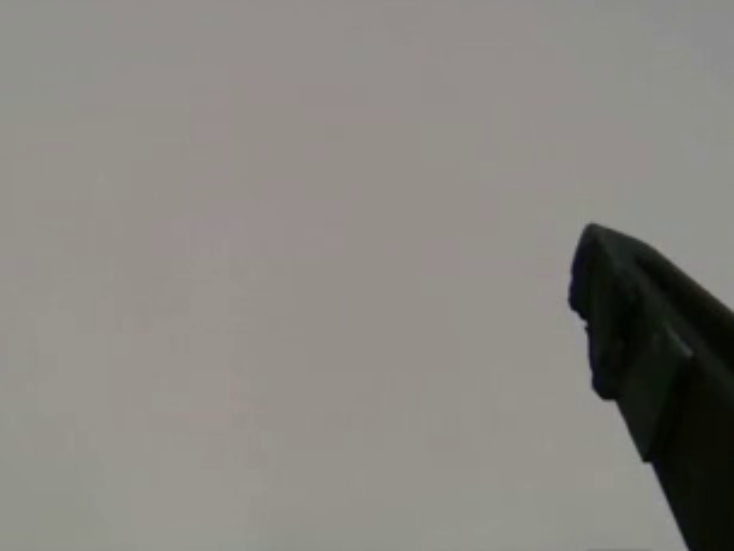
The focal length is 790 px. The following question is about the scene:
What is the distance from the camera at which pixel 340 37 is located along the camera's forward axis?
1.808 feet

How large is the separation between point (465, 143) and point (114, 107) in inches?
8.45

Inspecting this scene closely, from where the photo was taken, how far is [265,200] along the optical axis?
0.431 metres

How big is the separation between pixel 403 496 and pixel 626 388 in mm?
229

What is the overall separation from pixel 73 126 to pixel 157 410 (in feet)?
0.677

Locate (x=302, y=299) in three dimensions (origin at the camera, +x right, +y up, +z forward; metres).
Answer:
(-0.034, -0.012, 0.389)

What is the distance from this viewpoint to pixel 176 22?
539 mm

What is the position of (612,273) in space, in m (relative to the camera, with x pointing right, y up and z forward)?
(0.033, 0.000, 0.117)

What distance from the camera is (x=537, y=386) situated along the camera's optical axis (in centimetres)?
37.6

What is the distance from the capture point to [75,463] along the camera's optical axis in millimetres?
313

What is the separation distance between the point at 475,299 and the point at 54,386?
0.679 ft

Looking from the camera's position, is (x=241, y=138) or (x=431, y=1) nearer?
(x=241, y=138)

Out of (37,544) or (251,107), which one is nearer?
(37,544)

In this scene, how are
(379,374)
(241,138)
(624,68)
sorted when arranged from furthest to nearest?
(624,68) → (241,138) → (379,374)

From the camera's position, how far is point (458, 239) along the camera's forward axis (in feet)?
1.419

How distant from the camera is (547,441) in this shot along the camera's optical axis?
1.173 feet

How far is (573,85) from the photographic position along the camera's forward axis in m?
0.544

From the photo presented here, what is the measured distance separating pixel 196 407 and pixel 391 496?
3.56 inches

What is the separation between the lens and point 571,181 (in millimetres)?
477

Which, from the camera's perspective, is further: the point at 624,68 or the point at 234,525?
the point at 624,68

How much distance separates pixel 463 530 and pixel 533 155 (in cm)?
24.5

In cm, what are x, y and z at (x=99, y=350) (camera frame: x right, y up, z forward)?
(-12.4, -3.5, 35.1)

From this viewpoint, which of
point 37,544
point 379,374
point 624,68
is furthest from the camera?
point 624,68
